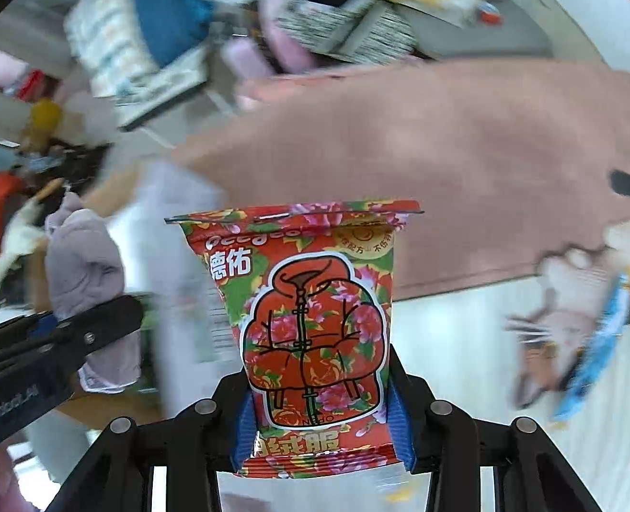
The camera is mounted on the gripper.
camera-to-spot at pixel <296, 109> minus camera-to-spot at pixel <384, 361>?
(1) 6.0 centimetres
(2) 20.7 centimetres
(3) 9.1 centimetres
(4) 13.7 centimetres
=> (2) 20.7 centimetres
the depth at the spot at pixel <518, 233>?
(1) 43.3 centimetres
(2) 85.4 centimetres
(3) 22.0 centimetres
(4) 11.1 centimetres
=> (3) 22.0 centimetres
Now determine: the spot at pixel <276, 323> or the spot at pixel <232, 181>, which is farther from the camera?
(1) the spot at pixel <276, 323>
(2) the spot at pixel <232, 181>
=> (2) the spot at pixel <232, 181>
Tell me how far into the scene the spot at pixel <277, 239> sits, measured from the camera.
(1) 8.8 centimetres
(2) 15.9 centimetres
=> (1) 8.8 centimetres
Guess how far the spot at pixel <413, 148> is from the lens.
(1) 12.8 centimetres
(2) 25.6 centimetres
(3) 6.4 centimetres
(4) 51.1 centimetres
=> (2) 25.6 centimetres
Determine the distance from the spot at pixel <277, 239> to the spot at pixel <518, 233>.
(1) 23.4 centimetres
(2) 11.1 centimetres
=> (1) 23.4 centimetres
